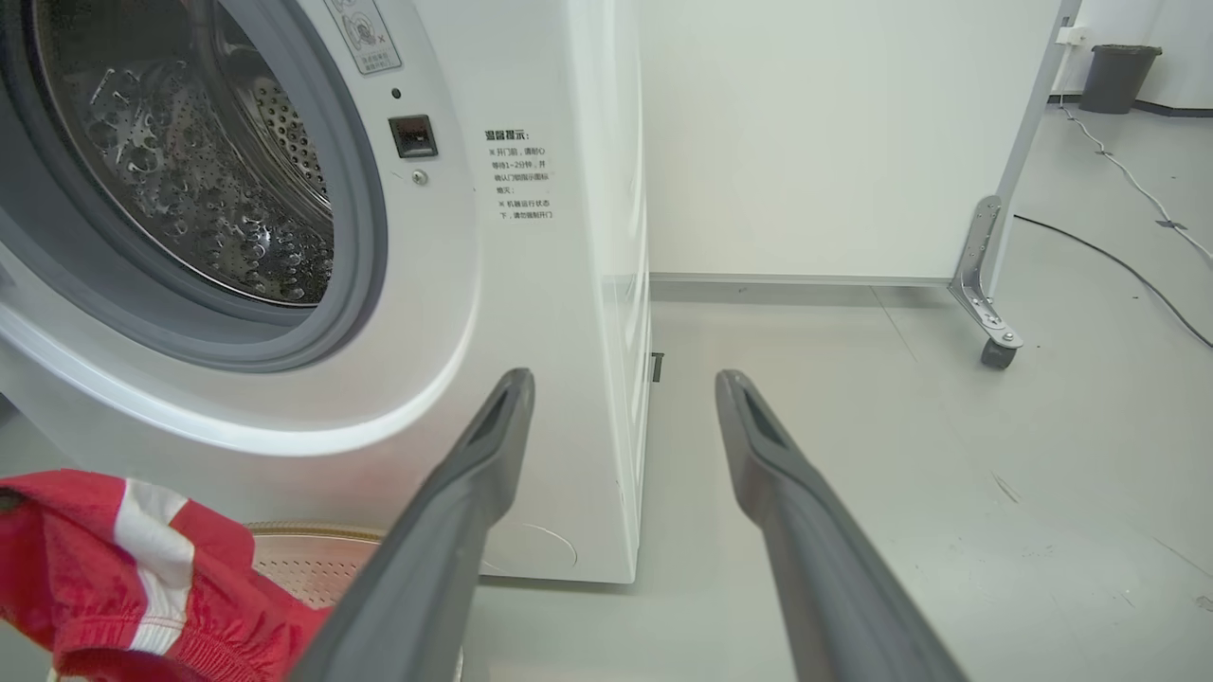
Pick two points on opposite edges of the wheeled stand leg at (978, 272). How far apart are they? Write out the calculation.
True size ≈ 23.9 cm
Endpoints: (971, 221), (993, 366)
Size in pixels = √((993 − 971)² + (366 − 221)²) = 147 px
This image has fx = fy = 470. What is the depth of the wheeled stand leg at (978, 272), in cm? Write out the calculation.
Depth = focal length × true size ÷ size in pixels = 470 × 23.9 ÷ 147 = 76.4 cm
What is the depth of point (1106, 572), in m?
0.461
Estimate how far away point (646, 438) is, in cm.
66.2
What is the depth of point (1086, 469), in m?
0.565
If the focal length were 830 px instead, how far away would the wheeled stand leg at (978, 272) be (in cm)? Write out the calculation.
Depth = focal length × true size ÷ size in pixels = 830 × 23.9 ÷ 147 = 134.9 cm
